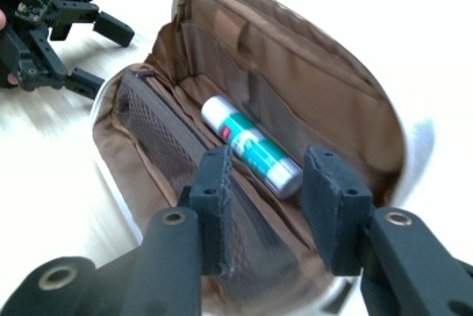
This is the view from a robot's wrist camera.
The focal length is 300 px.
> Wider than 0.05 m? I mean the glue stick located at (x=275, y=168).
No
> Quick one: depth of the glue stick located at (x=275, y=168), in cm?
17.9 cm
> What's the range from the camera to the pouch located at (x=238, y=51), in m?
0.191 m
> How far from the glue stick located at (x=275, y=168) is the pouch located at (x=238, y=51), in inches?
3.1 in
